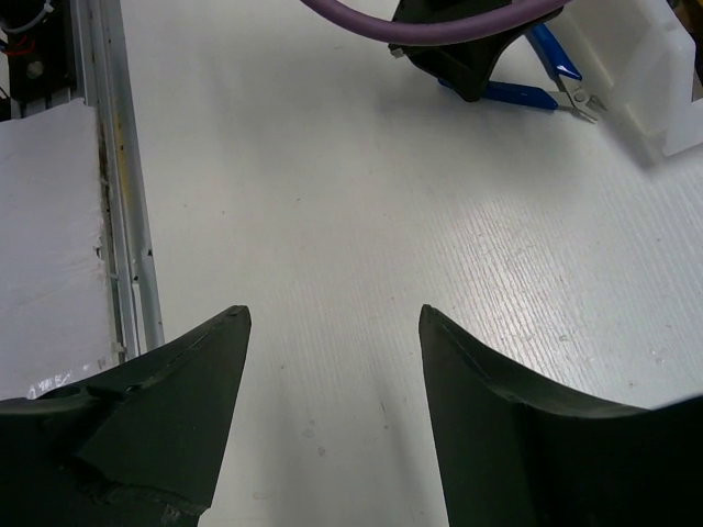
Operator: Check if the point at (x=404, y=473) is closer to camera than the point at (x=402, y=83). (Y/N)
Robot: Y.
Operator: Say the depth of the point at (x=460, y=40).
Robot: 9.1 inches.
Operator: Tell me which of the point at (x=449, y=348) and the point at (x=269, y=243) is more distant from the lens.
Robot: The point at (x=269, y=243).
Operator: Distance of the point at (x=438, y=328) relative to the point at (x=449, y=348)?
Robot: 0.6 inches.
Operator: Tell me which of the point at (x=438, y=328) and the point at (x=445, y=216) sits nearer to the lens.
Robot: The point at (x=438, y=328).
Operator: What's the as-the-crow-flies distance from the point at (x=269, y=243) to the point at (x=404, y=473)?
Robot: 7.7 inches.
